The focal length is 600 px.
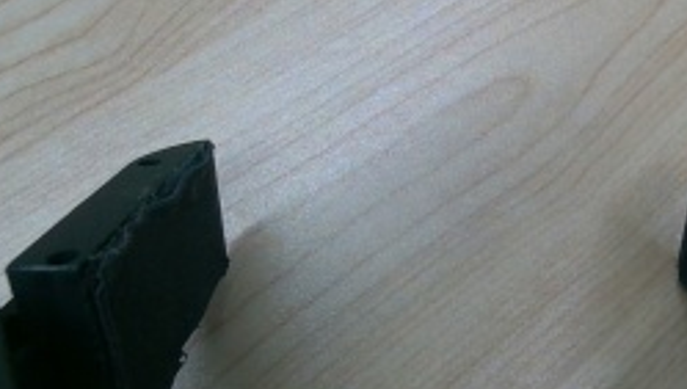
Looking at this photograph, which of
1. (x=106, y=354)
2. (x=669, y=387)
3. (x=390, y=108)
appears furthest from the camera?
(x=390, y=108)

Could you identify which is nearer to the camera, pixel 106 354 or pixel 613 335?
pixel 106 354

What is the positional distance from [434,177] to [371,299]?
2.5 cm

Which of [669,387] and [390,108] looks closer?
[669,387]

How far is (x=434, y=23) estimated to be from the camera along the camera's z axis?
0.121m

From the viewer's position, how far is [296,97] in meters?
0.117

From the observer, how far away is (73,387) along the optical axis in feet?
0.224

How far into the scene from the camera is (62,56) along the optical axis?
0.125 meters

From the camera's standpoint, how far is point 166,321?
0.255 ft

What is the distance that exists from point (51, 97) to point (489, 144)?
84 millimetres

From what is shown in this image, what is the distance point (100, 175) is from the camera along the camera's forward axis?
114 mm

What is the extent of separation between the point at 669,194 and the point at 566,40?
0.037 meters

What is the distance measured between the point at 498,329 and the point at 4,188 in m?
0.091

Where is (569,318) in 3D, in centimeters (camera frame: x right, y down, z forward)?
(3.8, 2.1, 9.6)

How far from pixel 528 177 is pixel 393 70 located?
1.34 inches

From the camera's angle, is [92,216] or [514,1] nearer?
[92,216]

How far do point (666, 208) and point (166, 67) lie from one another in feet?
0.323

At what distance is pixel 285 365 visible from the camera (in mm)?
98

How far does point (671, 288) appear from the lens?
0.096 metres

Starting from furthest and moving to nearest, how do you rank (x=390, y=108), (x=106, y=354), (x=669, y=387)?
(x=390, y=108) → (x=669, y=387) → (x=106, y=354)

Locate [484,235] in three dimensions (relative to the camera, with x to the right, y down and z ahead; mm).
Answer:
(25, 7, 103)

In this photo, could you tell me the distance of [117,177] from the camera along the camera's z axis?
0.276 feet

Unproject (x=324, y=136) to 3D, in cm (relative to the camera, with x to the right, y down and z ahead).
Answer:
(-0.3, -1.1, 11.3)
